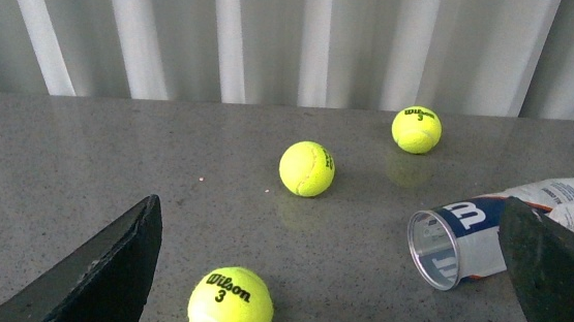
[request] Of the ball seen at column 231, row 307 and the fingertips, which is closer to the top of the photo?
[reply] the fingertips
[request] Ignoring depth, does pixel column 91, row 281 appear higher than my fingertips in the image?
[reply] no
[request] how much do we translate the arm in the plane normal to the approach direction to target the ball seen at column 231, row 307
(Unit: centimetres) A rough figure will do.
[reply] left: 5 cm and down: 21 cm
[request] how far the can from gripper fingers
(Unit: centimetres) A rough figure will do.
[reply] 29 cm
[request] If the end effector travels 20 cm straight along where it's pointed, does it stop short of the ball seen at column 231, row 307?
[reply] no
